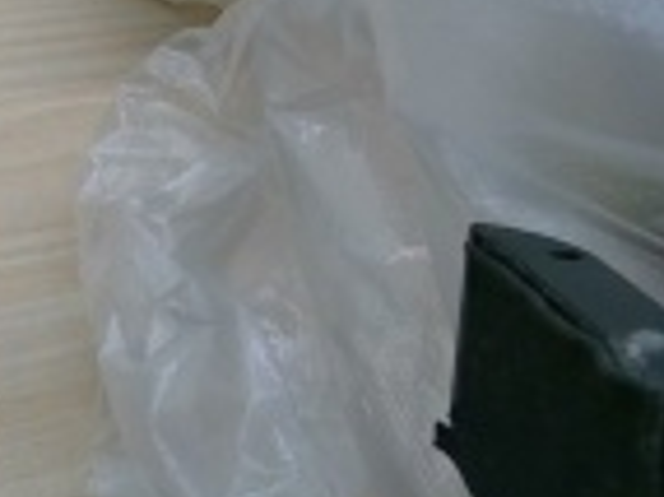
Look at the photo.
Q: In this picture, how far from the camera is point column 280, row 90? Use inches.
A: Approx. 8.4 inches
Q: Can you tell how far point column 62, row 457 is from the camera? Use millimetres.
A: Approx. 189 millimetres
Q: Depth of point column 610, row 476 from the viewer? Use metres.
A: Approx. 0.082 metres
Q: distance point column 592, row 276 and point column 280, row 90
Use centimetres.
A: Approx. 12.8 centimetres
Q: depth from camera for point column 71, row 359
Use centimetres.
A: Approx. 20.4 centimetres
